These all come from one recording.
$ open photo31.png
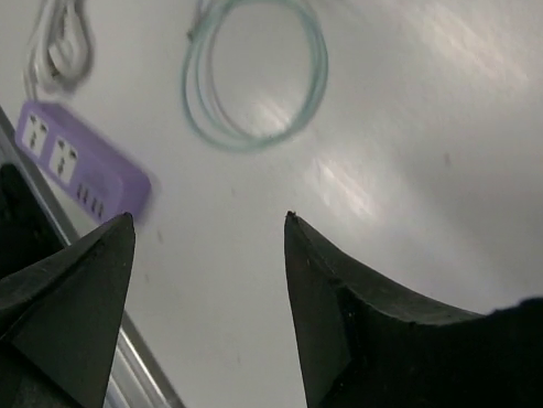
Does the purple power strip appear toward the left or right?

left

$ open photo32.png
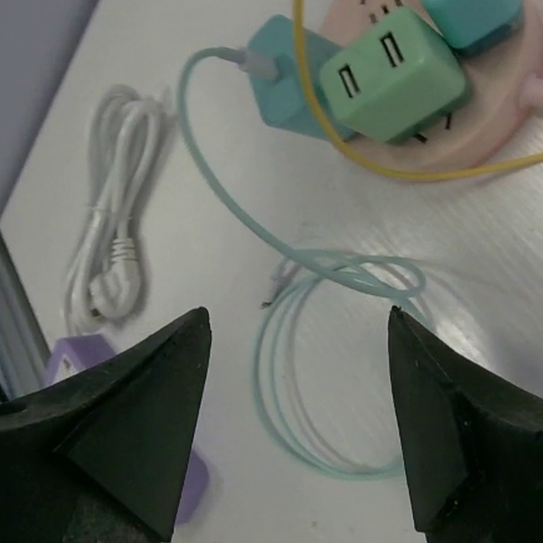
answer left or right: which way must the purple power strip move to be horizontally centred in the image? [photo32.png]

right

